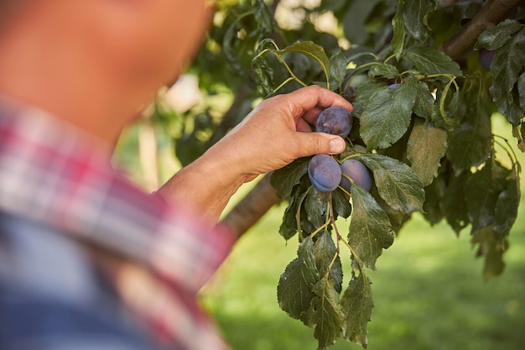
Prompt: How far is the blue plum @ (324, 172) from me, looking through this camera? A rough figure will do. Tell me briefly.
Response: Along the camera's viewing axis, the blue plum @ (324, 172) is 1.2 meters out.

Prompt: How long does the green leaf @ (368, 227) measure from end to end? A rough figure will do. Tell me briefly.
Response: The maximum extent of the green leaf @ (368, 227) is roughly 0.1 meters.

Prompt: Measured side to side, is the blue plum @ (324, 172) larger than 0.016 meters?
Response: Yes.

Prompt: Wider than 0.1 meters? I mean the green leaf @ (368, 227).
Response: No.

